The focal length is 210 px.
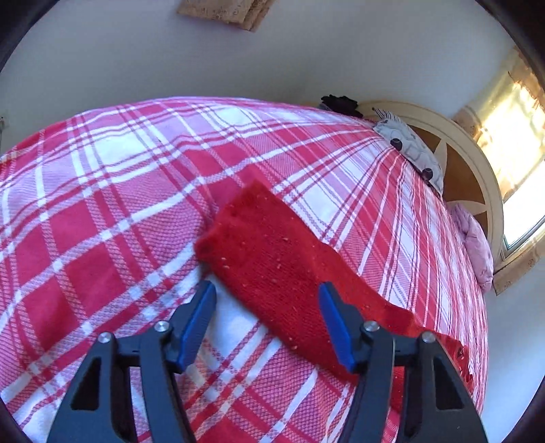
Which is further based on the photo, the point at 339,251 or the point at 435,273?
the point at 435,273

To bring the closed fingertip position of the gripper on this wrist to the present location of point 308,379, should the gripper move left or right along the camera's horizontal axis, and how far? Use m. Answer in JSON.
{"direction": "right", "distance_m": 0.027}

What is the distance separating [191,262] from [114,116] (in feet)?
0.564

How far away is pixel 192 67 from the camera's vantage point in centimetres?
75.8

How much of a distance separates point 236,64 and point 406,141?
104.8cm

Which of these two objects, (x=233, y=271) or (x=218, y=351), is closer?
(x=218, y=351)

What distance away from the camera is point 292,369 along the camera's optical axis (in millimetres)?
108

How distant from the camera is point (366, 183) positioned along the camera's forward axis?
321mm

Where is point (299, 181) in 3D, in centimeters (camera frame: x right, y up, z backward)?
(3.6, 5.4, -21.7)

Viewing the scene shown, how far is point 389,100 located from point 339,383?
1.772 meters

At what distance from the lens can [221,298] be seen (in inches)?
4.48

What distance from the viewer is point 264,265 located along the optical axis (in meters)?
0.131

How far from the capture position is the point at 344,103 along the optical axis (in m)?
1.204

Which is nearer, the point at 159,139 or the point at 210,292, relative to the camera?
the point at 210,292

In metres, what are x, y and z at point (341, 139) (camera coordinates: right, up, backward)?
(0.160, 0.198, -0.391)

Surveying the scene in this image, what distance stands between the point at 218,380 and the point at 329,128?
0.463 meters

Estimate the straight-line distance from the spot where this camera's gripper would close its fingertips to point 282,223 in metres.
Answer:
0.050

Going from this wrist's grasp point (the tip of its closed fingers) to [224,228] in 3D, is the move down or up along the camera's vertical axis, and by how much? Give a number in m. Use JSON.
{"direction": "up", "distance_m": 0.037}

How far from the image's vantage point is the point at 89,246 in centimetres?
8.3

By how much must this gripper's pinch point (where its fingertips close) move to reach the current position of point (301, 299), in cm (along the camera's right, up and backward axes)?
(2.4, -0.9, 0.0)

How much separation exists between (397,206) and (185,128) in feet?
1.317

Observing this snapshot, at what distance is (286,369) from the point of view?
0.350ft

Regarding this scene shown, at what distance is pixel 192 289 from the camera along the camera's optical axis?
105 millimetres

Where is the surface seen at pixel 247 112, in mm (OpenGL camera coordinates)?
(-26, 169, -258)

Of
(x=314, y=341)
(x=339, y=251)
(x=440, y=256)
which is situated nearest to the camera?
(x=314, y=341)

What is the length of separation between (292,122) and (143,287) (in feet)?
1.061

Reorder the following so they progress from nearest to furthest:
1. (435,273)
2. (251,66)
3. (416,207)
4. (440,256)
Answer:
(435,273) < (440,256) < (416,207) < (251,66)
